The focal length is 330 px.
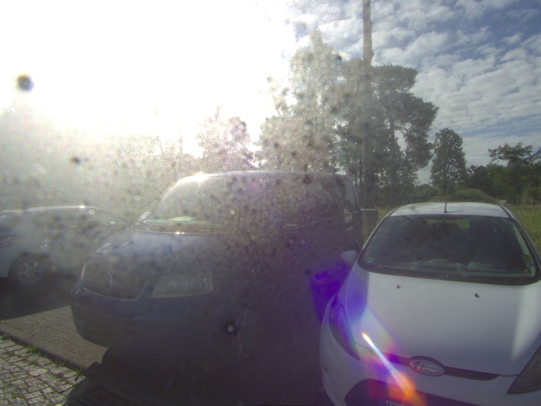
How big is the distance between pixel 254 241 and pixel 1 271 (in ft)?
18.0

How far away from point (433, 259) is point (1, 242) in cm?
725

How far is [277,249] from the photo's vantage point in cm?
354

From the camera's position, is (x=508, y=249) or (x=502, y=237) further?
(x=502, y=237)

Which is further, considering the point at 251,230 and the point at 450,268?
the point at 450,268

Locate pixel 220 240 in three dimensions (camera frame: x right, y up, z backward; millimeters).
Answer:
(-452, -328, -3017)

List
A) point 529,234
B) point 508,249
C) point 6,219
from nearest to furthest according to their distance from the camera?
1. point 529,234
2. point 508,249
3. point 6,219

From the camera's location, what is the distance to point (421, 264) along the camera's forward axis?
390cm

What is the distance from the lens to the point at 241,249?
308cm

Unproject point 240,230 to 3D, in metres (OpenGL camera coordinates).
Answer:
(-0.29, -0.25, -3.19)

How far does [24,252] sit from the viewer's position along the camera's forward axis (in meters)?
6.33

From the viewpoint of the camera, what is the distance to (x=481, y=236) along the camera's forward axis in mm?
3871

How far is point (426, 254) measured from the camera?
388 centimetres

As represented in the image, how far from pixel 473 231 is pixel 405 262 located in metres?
0.78

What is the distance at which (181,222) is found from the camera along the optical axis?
3450 mm

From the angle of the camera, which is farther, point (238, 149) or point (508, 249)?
point (238, 149)

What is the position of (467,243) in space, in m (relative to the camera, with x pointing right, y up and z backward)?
(2.59, -0.51, -4.29)

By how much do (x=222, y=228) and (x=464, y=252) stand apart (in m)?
3.18

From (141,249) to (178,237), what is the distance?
1.08ft

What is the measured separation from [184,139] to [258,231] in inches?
1297

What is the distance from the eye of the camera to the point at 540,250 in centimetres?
250

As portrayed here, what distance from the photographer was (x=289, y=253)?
3.78 metres

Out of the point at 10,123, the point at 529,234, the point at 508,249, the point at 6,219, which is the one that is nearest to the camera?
the point at 529,234
